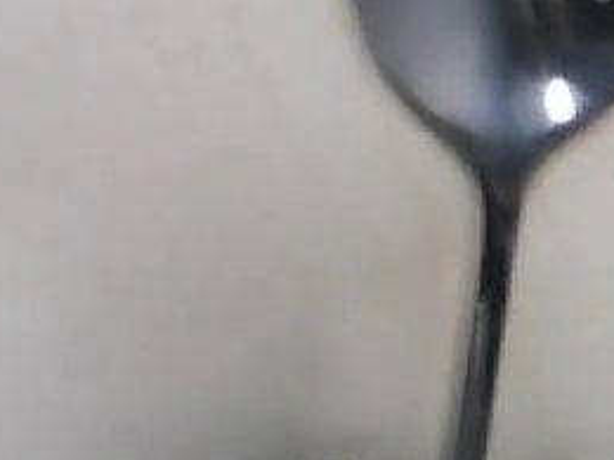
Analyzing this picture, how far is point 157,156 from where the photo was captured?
0.398 feet

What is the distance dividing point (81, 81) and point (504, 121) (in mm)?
42

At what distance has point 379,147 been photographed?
0.404 ft

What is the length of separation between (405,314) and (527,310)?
0.049 ft

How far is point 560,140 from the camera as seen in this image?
4.77 inches

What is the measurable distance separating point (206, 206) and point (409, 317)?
2.6cm

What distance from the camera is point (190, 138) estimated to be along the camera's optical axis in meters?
0.121

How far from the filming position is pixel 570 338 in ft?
0.447

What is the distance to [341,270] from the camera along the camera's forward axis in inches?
5.06

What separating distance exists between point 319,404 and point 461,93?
0.134 ft

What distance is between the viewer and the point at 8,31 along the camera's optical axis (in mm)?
115

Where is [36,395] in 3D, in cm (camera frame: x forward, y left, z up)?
(13.1, 2.9, -1.8)

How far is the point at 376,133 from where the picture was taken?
0.122 m

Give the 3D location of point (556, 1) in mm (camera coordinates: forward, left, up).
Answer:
(114, -25, 23)

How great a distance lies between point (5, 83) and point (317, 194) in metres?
0.032

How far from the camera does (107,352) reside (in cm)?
13.0

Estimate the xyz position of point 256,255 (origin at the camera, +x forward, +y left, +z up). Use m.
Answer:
(0.127, 0.005, -0.003)
